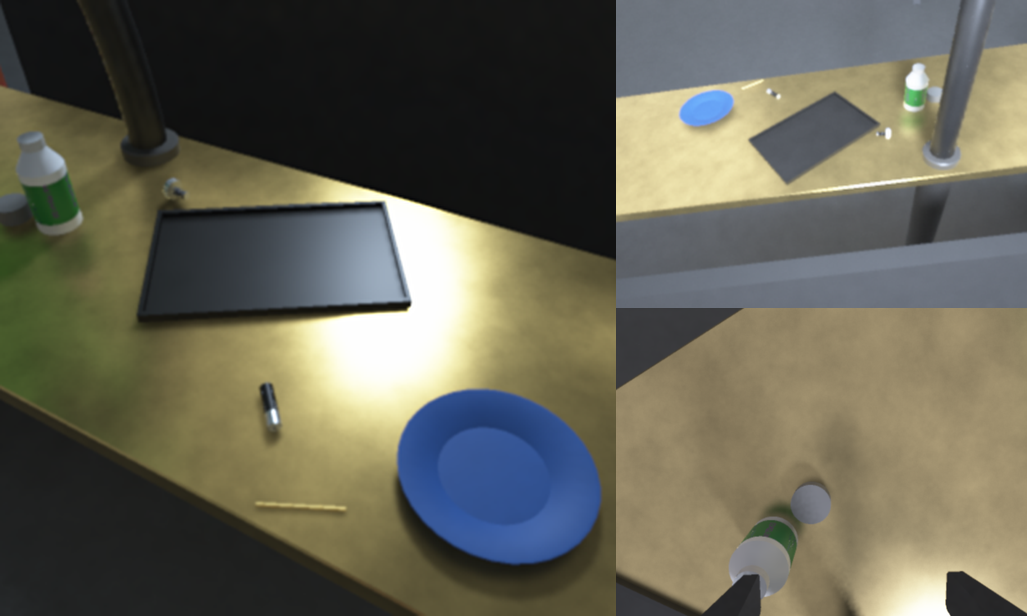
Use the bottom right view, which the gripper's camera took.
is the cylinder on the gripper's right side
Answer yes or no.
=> no
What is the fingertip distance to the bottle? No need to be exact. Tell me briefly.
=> Looks like 21 centimeters.
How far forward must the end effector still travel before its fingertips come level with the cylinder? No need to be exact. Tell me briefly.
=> Something like 26 centimeters.
